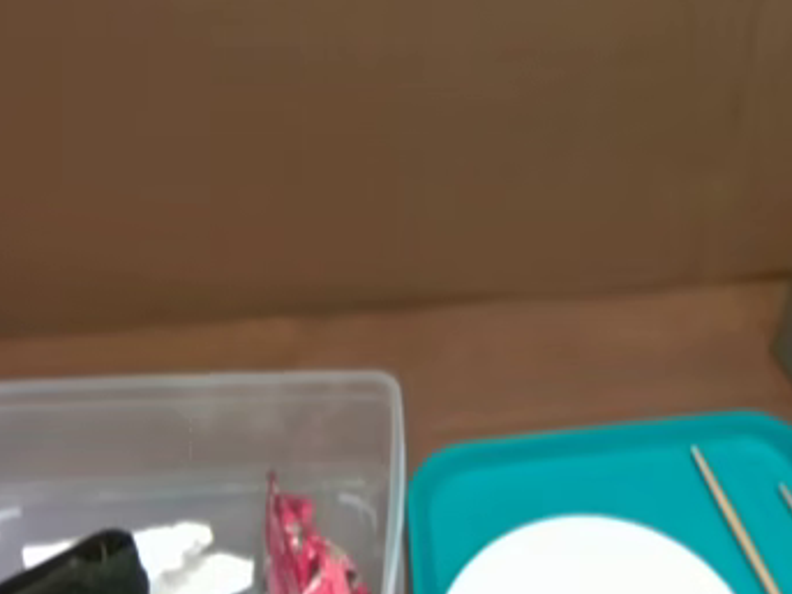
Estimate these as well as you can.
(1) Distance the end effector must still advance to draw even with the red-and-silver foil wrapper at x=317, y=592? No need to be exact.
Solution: Estimated 24 centimetres.
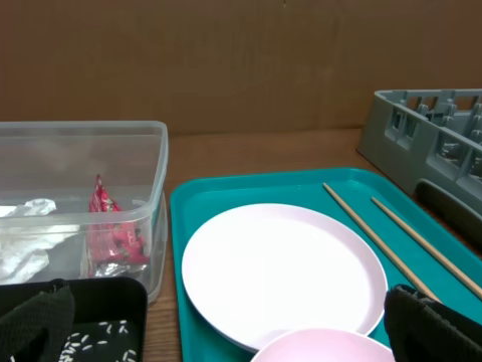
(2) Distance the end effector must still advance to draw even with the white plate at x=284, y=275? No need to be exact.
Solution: Estimated 17 centimetres.
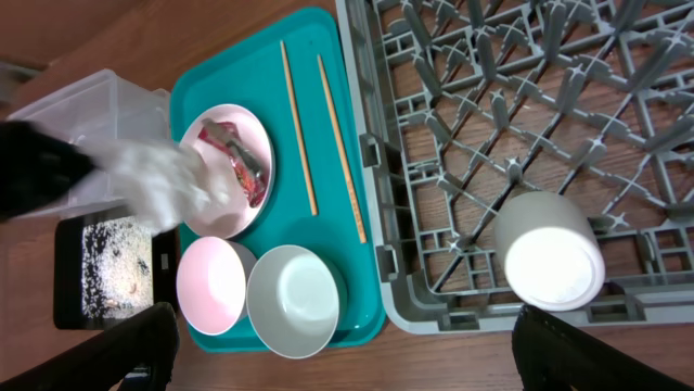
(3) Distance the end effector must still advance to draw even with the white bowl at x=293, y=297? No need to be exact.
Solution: Estimated 26 centimetres.
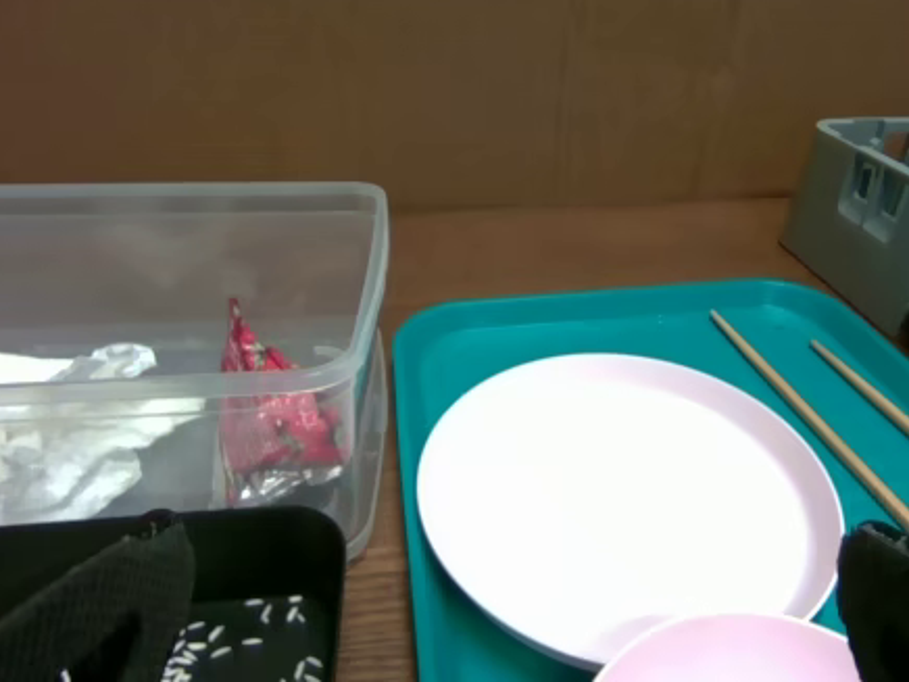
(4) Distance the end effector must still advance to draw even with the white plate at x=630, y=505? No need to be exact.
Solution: Estimated 17 centimetres.
